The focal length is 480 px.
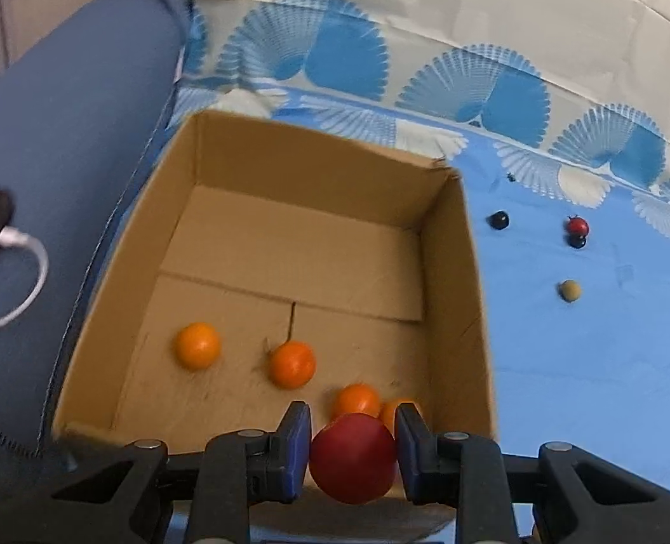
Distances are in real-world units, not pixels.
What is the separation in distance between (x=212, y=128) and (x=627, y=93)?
725 millimetres

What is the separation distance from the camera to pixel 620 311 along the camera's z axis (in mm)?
582

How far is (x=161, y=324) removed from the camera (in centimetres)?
40.2

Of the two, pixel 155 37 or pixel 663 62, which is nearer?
pixel 155 37

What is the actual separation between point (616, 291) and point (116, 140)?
0.680 m

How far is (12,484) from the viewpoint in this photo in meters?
0.238

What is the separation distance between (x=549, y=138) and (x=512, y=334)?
0.442 meters

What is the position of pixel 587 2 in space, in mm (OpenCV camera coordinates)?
(411, -456, 610)

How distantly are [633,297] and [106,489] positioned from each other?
72.3 cm

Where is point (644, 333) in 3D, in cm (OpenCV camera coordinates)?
(43.9, 8.2, 56.5)

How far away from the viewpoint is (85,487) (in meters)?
0.075

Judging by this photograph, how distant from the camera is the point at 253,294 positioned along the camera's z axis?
44.8cm

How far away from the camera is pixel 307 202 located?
528mm

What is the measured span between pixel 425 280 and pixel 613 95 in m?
0.570

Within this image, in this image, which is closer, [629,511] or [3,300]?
[629,511]

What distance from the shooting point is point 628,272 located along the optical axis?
640 millimetres

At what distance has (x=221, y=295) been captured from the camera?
0.438 m

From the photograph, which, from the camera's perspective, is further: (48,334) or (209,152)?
(209,152)

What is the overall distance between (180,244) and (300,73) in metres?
0.379

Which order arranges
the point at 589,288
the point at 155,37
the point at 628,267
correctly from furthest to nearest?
the point at 628,267
the point at 589,288
the point at 155,37

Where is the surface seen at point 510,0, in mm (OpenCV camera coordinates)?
(270, -433, 620)

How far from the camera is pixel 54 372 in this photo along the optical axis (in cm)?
32.0

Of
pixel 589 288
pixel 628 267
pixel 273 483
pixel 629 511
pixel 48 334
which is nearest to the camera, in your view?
pixel 629 511
